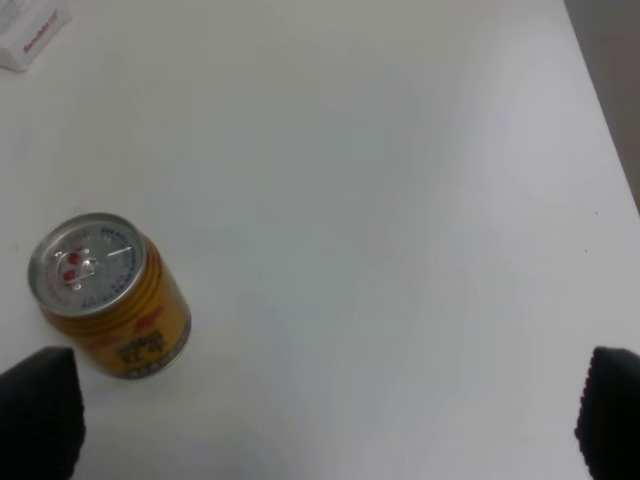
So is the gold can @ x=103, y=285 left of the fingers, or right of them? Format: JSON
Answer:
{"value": "left"}
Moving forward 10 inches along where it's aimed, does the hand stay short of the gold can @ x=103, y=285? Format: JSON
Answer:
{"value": false}
